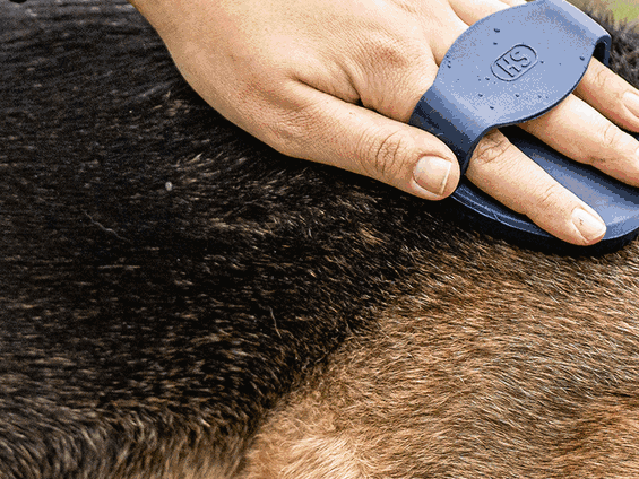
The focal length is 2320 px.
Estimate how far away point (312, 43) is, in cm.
69.8
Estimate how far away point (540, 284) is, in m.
0.692
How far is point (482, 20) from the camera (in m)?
0.705
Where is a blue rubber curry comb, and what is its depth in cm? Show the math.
Position in the image: (516, 94)
Endpoints: (482, 19), (590, 250)
Size in the image = sqrt((590 - 482)^2 + (250 - 19)^2) = 255 px
Actual size ≈ 7.6 cm
Depth = focal length * actual size / size in the image = 2320 * 7.6 / 255 = 69.1 cm
